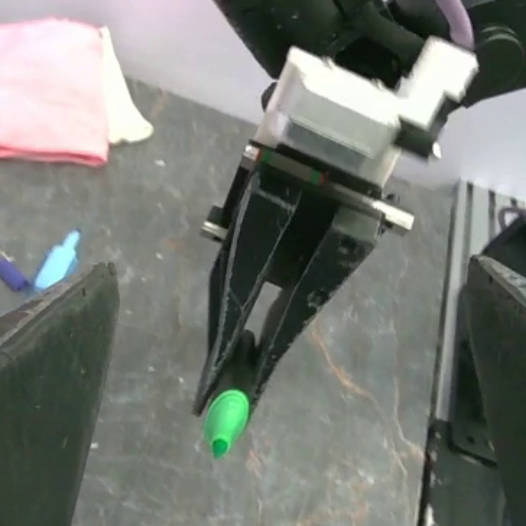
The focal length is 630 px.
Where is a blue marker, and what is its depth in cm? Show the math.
Pixel: (65, 259)
Edge pixels: (35, 286), (77, 245)
Apparent size = sqrt((77 - 35)^2 + (286 - 245)^2) = 59 px
Real size: about 5.0 cm
Depth = focal length * real size / apparent size = 630 * 5.0 / 59 = 53.4 cm
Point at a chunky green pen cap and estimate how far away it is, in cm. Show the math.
Pixel: (227, 414)
Edge pixels: (211, 449), (240, 391)
Apparent size = sqrt((240 - 211)^2 + (449 - 391)^2) = 65 px
Real size: about 2.7 cm
Depth = focal length * real size / apparent size = 630 * 2.7 / 65 = 26.2 cm
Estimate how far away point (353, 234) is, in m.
0.260
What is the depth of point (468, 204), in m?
0.778
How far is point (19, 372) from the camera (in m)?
0.094
